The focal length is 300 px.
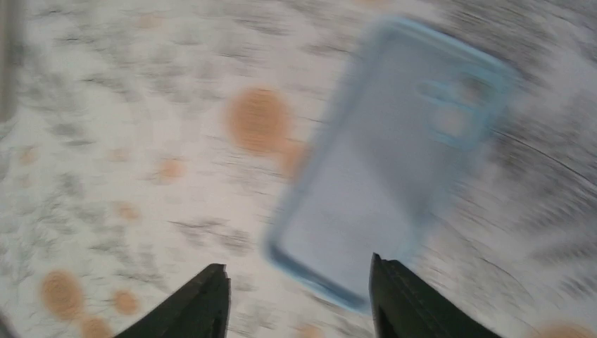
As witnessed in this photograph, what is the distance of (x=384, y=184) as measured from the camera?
17.1cm

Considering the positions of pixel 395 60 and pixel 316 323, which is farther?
pixel 316 323

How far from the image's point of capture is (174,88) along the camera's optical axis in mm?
190

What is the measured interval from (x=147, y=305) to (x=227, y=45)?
0.19 metres

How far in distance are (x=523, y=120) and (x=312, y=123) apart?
0.11m

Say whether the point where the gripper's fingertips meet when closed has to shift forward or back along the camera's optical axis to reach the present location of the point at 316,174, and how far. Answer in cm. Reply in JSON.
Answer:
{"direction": "forward", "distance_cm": 8.2}

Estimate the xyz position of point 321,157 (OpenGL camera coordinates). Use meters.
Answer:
(0.013, 0.008, -0.176)

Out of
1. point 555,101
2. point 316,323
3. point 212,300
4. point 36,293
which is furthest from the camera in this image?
point 36,293

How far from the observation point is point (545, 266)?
6.29 inches

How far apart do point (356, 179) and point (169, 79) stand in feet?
0.43

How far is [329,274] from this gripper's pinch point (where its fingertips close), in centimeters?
9.4

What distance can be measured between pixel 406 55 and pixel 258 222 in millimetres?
128

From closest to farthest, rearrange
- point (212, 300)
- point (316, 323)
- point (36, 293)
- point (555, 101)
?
point (212, 300) → point (555, 101) → point (316, 323) → point (36, 293)

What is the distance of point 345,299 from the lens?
183mm

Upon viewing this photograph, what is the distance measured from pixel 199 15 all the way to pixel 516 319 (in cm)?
25.3

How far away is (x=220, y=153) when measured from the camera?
18.9 centimetres

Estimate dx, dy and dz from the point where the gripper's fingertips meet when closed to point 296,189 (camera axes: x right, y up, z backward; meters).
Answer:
(-0.004, 0.023, -0.086)

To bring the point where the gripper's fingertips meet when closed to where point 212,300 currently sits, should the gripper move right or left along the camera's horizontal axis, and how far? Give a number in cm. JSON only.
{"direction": "left", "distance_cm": 2.3}

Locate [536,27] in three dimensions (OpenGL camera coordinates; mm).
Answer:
(117, 71, -148)

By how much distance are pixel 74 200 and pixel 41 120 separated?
6.1 cm

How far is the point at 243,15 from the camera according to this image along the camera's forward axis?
6.92 inches

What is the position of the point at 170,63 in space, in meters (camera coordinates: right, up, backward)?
(-0.081, 0.068, -0.188)

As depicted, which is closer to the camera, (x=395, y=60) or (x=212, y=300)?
(x=212, y=300)

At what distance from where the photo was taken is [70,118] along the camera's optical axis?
20.8cm

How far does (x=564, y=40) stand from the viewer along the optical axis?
0.481 feet

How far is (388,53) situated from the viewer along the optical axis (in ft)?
0.53

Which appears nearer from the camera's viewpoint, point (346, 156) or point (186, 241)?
point (346, 156)
